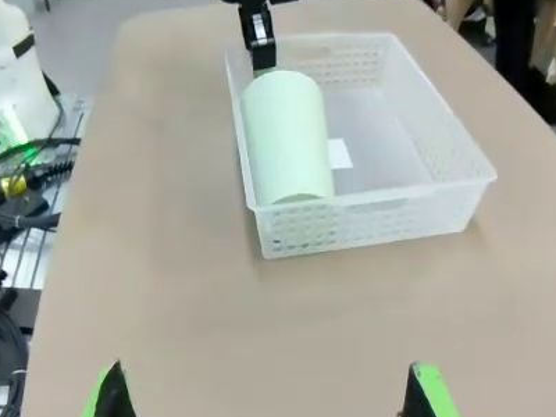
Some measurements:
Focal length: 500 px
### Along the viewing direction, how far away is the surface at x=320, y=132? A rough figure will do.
approximately 0.45 metres

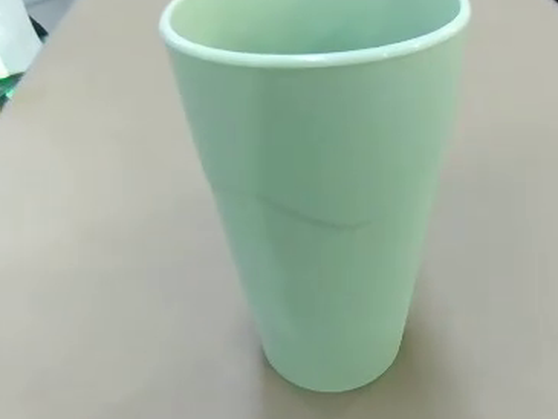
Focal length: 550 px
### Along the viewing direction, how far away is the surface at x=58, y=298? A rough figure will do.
approximately 0.29 metres

